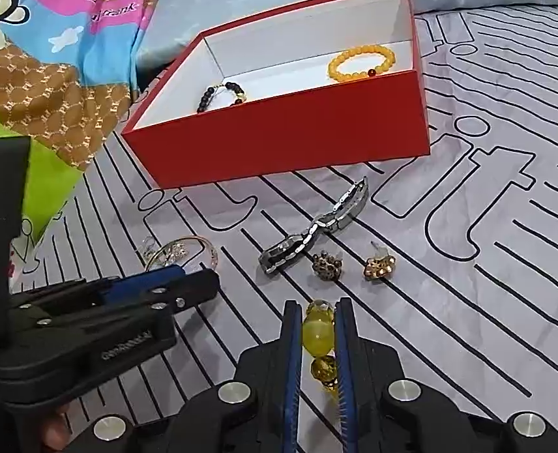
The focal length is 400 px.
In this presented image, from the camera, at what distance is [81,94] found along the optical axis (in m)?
0.534

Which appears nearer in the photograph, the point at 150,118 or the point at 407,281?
the point at 407,281

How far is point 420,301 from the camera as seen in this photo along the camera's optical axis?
19.9 cm

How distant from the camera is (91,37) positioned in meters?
0.578

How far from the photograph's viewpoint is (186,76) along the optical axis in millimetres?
387

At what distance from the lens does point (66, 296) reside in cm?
20.3

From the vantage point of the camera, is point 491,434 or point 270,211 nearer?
point 491,434

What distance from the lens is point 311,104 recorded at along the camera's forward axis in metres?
0.242

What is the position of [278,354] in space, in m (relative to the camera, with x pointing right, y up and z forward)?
(-0.001, -0.030, 0.091)

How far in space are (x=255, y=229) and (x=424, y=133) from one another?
0.424 feet

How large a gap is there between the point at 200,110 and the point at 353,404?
37.1cm

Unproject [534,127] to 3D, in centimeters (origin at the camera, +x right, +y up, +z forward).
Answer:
(17.6, 6.9, 23.4)

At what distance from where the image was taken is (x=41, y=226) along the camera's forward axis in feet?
1.354

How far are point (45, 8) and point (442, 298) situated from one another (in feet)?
2.478

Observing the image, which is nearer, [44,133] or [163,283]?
[163,283]

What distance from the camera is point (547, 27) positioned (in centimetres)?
30.0

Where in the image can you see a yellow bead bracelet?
(320,350)

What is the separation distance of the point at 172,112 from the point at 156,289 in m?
0.227
